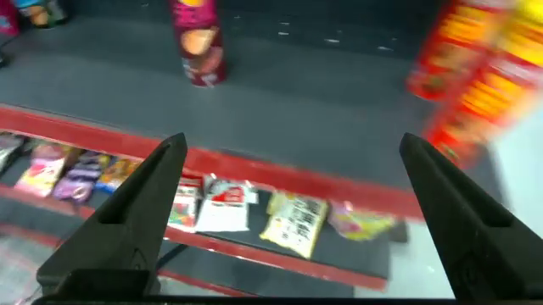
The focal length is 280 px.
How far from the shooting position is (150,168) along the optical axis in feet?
0.325

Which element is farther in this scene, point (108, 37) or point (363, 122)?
point (108, 37)

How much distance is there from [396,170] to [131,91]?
1.377 ft

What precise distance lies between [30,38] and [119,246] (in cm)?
69.4

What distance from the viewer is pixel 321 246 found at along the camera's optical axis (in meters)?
0.733

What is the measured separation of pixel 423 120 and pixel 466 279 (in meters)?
0.391

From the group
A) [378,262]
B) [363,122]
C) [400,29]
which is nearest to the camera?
[363,122]

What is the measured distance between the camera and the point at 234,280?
1042mm

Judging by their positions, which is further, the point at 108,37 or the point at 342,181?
the point at 108,37

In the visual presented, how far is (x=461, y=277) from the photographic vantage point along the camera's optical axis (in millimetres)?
85

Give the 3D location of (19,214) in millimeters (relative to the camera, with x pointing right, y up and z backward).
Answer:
(-1072, -262, -1202)

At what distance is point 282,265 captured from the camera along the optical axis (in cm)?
73.2

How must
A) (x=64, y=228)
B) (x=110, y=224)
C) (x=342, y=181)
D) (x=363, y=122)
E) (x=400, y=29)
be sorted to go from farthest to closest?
1. (x=64, y=228)
2. (x=400, y=29)
3. (x=363, y=122)
4. (x=342, y=181)
5. (x=110, y=224)

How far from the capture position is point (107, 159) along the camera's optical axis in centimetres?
85.5

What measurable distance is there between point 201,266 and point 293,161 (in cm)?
86.2

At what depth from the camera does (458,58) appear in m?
0.386

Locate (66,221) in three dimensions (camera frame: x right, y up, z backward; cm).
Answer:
(-86.4, -28.8, -118.5)

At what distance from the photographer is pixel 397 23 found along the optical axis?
1.602ft

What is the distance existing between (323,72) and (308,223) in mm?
414

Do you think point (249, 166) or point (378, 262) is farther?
point (378, 262)

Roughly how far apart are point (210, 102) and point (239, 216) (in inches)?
15.30

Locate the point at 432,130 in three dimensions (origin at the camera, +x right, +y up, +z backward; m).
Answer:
(0.188, 0.027, -0.327)

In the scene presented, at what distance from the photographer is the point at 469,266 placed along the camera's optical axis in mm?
81
